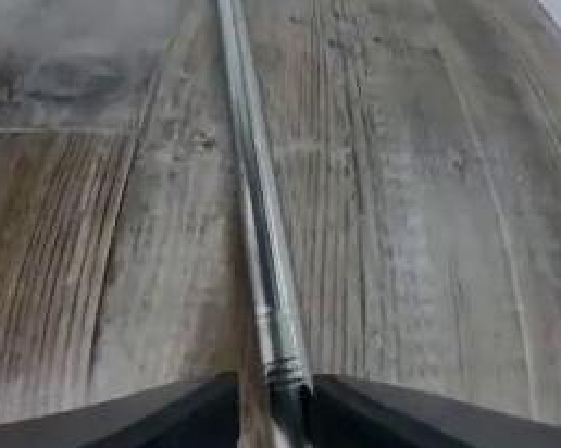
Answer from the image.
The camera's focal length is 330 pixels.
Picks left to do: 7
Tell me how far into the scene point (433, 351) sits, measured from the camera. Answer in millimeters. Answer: approximately 125 mm
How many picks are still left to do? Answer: There are 7 picks left to do.
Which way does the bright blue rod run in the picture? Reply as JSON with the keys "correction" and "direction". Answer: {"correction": "The rod is silver, not bright blue.", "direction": "from the top to the bottom of the picture, leaning slightly"}
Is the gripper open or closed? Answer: Partly open
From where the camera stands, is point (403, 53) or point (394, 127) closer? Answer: point (394, 127)
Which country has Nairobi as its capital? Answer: Kenya
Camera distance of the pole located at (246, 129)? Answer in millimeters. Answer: approximately 154 mm
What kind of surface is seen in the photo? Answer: Weathered-looking wood planks
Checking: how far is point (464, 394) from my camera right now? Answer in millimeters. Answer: approximately 119 mm
